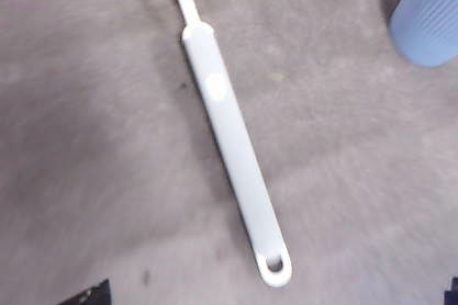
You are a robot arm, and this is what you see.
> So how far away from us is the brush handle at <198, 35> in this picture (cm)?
31.1 centimetres, roughly.
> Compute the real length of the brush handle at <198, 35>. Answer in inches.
Around 6.8 inches, longest side.
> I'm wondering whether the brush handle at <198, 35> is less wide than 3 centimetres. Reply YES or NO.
YES
